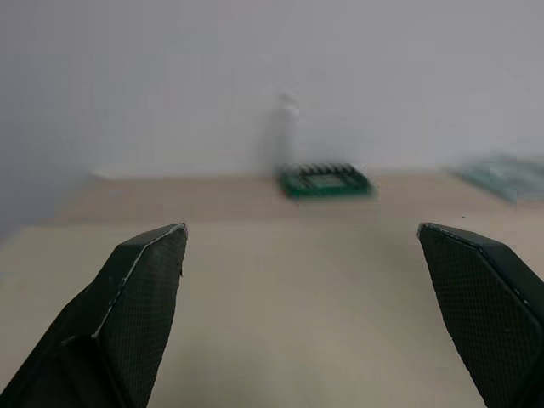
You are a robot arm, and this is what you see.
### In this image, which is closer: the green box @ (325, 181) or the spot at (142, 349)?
the spot at (142, 349)

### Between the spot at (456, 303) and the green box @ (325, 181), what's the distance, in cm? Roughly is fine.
52cm

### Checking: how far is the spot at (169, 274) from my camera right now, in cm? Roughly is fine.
9cm

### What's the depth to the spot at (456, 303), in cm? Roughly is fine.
8cm

